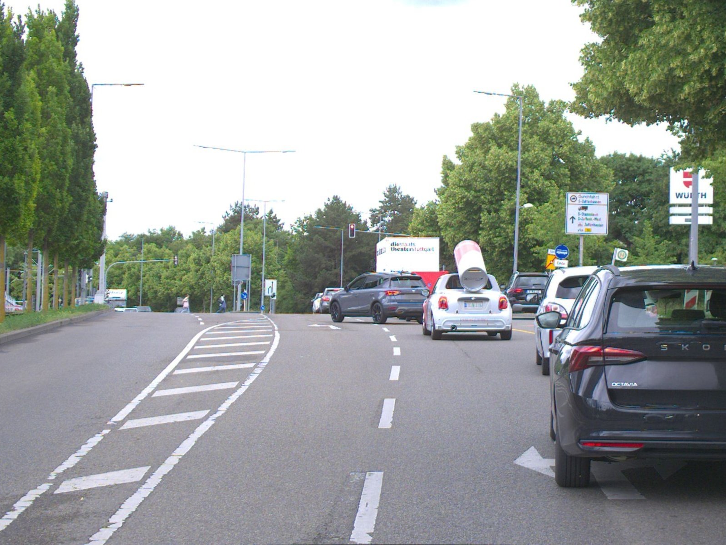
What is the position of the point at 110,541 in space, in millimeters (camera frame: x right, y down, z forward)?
(-1340, 1421, 8297)

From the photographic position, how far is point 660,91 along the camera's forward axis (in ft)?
72.2

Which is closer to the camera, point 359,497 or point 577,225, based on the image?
point 359,497

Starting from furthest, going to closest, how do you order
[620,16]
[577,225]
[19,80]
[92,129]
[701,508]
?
[577,225] > [92,129] > [19,80] > [620,16] > [701,508]

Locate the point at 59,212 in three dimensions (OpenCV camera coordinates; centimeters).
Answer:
(-918, -180, 4713)

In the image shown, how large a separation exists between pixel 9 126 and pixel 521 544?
80.3ft

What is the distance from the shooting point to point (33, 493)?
1006 cm

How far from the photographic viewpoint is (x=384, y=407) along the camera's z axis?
52.5 feet

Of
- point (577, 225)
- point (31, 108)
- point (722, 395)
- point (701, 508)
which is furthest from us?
point (577, 225)

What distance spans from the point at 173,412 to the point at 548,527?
7317mm

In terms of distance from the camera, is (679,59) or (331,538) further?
(679,59)

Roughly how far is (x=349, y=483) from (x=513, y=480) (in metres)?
1.14

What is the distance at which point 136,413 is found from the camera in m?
15.4

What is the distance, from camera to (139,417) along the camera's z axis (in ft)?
49.4

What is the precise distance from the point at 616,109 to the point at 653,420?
15.9 m

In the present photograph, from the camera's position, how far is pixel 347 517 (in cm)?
921

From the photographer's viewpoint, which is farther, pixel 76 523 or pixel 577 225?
pixel 577 225

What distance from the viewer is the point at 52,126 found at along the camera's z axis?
4156 centimetres

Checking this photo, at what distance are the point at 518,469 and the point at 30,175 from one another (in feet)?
86.3

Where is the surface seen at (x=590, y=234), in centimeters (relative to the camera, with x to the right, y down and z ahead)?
(1038, -173, 7096)

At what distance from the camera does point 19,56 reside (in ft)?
119

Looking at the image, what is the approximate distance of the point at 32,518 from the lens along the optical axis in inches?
363

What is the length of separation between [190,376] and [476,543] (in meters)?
12.4
